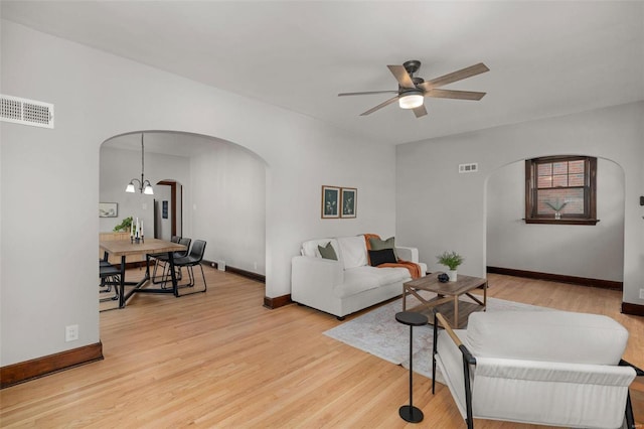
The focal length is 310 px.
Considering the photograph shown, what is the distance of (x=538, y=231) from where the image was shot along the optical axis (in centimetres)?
636

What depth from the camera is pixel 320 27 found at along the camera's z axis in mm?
2490

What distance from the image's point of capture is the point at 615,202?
18.2 ft

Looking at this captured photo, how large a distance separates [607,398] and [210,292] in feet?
16.3

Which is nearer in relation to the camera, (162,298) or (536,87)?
(536,87)

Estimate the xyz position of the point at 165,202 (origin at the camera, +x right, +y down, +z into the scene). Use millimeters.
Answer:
(-4804, -355, 9430)

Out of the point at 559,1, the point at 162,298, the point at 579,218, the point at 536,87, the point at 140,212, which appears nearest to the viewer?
the point at 559,1

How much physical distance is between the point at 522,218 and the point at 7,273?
7.98 m

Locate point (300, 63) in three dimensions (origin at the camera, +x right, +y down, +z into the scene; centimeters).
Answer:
(-22, -153, 312)

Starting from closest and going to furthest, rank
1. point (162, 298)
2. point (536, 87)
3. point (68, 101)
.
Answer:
point (68, 101)
point (536, 87)
point (162, 298)

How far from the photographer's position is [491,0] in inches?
85.2

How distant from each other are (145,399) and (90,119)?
2459 mm

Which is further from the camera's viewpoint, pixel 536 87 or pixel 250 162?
pixel 250 162

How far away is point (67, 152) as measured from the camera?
8.91 ft

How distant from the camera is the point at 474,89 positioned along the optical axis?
148 inches

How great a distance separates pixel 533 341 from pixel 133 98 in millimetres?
3786

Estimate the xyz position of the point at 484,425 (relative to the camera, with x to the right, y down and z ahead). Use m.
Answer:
(1.08, 1.40, 2.04)

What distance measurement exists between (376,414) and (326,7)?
115 inches

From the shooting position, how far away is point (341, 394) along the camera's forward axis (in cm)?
238

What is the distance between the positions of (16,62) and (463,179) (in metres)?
6.18

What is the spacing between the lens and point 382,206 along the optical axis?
258 inches

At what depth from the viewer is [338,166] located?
5.48 meters

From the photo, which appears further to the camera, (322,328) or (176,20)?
(322,328)
